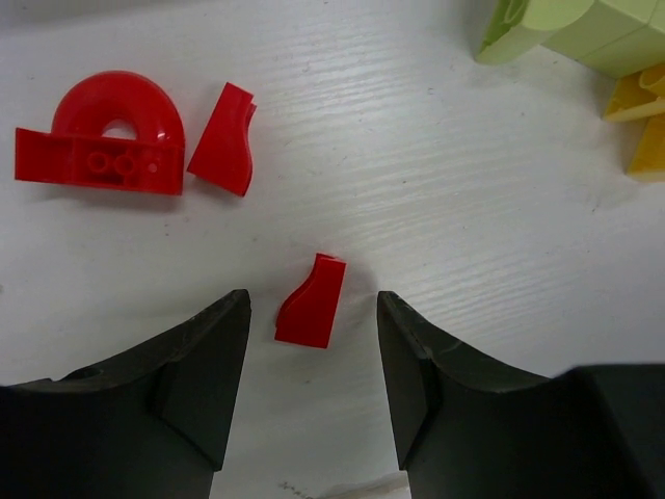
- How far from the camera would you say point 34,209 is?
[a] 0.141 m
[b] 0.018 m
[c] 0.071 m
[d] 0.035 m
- a
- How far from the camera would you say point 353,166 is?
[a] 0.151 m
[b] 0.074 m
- a
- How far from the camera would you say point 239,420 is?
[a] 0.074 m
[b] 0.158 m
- b
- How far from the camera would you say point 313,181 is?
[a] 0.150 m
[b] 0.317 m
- a
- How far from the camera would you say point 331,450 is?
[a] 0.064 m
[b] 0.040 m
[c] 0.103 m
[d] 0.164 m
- d
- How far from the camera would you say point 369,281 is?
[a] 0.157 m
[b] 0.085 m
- a
